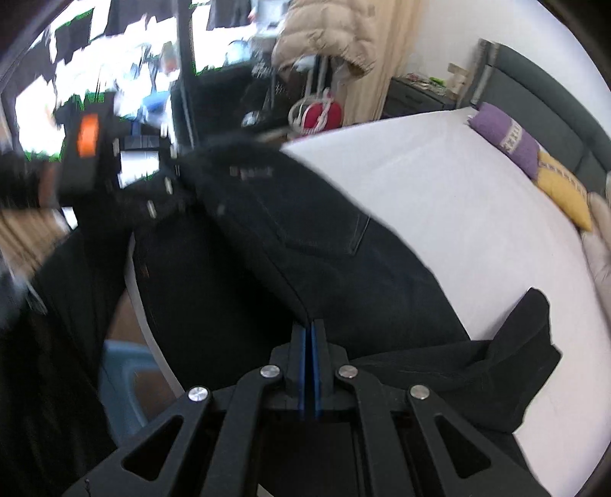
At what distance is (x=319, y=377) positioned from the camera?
0.250 ft

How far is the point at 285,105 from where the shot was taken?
4.417 feet

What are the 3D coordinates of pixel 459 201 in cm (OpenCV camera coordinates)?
(25.9, -10.4, 33.2)

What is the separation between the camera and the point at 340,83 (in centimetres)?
111.7

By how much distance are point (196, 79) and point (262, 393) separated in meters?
1.363

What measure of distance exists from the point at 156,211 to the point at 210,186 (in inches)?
2.35

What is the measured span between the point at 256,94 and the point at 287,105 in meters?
0.229

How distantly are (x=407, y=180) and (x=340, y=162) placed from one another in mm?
110

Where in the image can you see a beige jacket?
(328, 30)

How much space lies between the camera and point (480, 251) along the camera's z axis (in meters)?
0.278

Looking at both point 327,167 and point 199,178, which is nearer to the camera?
point 199,178

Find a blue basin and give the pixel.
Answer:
[122,382]

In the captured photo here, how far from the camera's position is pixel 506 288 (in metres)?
0.250

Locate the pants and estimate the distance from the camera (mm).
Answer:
(305,244), 178 mm

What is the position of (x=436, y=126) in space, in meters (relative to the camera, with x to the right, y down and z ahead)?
(0.369, -0.389, 0.520)

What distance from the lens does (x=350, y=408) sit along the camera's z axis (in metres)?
0.063

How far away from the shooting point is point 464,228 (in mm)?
297

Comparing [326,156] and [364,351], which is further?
[326,156]

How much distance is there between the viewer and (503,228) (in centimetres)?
32.1

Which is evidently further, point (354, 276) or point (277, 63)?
point (277, 63)
